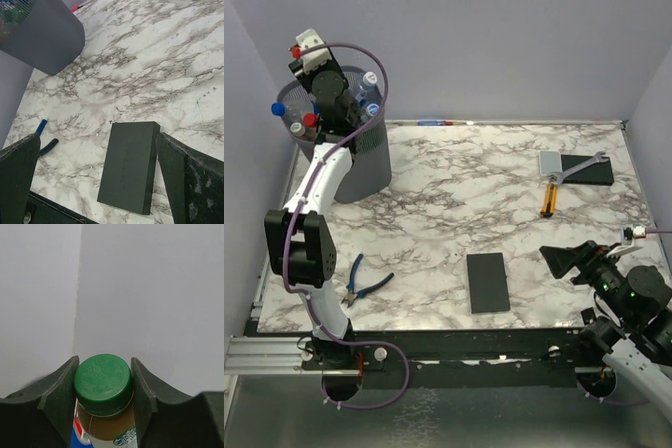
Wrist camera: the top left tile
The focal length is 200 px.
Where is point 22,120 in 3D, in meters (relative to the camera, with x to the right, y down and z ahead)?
(-0.335, 0.031, 0.750)

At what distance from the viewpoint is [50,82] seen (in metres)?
0.730

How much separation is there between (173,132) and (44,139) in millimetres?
401

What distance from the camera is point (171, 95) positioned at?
0.400 m

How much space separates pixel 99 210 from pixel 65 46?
488mm

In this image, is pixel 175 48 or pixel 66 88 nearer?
pixel 175 48

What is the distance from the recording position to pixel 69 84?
2.122 feet

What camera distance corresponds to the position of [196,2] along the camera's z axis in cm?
45.5

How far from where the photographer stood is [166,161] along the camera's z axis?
0.126 m

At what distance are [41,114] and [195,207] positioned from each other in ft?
2.159

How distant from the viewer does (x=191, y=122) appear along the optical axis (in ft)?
1.167

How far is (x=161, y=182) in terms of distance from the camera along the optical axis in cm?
34.7

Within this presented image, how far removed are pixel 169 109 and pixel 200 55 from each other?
0.122m

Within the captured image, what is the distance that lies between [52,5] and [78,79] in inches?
8.84

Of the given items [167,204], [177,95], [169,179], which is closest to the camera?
[169,179]

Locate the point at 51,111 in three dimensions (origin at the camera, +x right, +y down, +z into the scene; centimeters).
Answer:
(-19.5, -0.2, 64.9)

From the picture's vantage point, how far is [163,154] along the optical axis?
132 millimetres

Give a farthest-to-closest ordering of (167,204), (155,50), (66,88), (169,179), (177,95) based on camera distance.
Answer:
(66,88), (155,50), (177,95), (167,204), (169,179)

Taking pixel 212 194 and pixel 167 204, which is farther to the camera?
pixel 167 204

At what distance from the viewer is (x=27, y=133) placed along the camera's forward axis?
0.693 meters

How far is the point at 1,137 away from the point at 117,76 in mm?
583

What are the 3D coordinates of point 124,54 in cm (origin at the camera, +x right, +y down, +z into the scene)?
(3.3, -15.0, 53.6)
